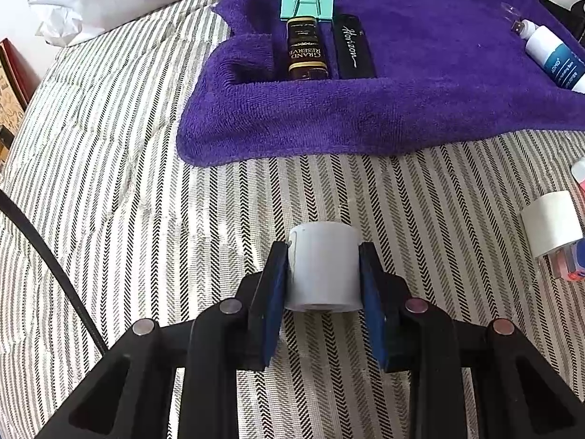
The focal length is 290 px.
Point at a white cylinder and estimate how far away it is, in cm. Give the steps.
Location: (323, 250)
Opposite edges: (289, 267), (358, 267)
Span in pixels = 358 - 289 = 69 px
True span ~ 2.6 cm
Depth = focal length * true span / span in pixels = 290 * 2.6 / 69 = 10.9 cm
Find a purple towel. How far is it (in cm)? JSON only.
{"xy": [473, 74], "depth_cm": 18.8}
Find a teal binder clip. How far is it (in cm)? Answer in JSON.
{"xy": [299, 1], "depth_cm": 20.0}
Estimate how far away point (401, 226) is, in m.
0.14
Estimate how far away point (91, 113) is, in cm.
16.7
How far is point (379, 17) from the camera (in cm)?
21.7
